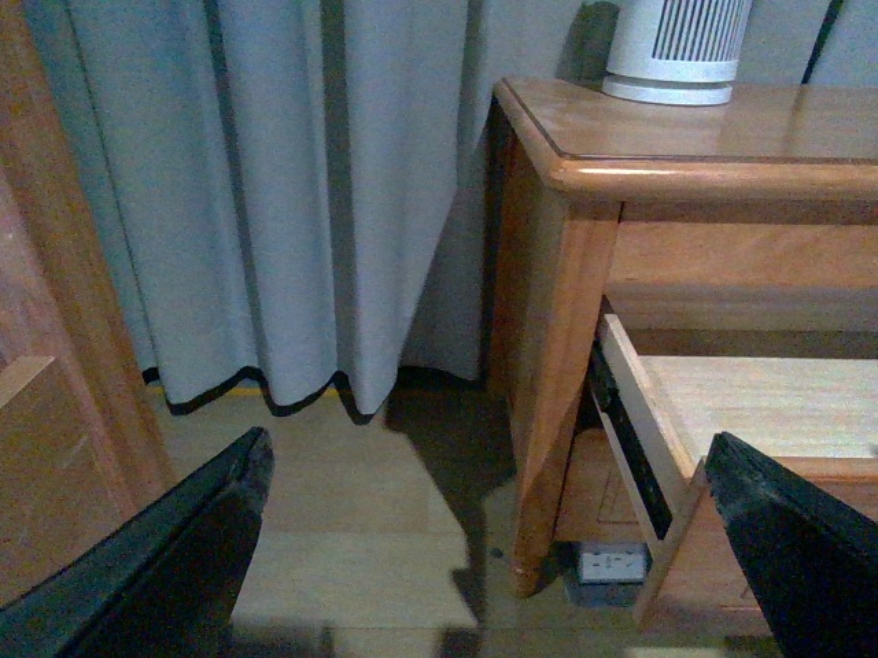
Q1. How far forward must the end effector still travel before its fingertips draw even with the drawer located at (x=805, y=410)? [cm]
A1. Roughly 21.9 cm.

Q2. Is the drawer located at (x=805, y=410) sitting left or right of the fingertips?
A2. From what I can see, right.

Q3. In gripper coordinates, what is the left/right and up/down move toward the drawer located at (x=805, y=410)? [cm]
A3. Move the gripper 24.4 cm to the right and 16.1 cm down.

